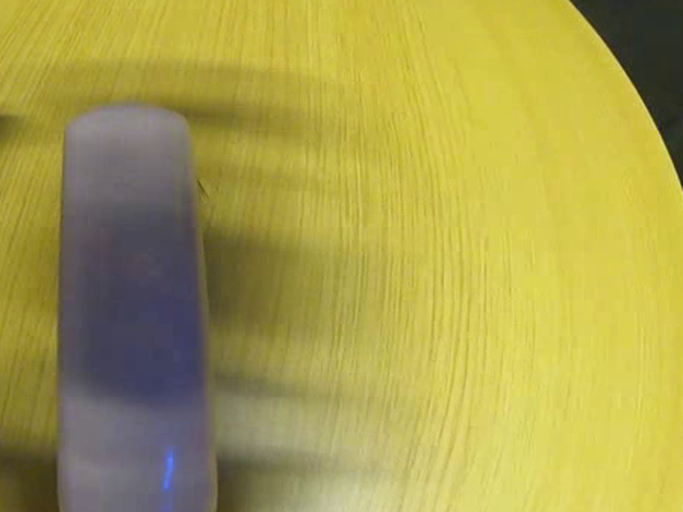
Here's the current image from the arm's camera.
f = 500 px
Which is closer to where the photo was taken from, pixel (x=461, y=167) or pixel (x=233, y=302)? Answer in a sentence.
The closer one is pixel (x=233, y=302).
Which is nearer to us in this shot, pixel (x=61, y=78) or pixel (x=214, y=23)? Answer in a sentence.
Pixel (x=61, y=78) is closest.
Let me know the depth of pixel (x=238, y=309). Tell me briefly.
Looks like 13.5 centimetres.
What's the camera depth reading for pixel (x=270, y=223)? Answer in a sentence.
I'd estimate 14.6 centimetres.
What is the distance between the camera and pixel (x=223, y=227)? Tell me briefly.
Looks like 14.0 centimetres.
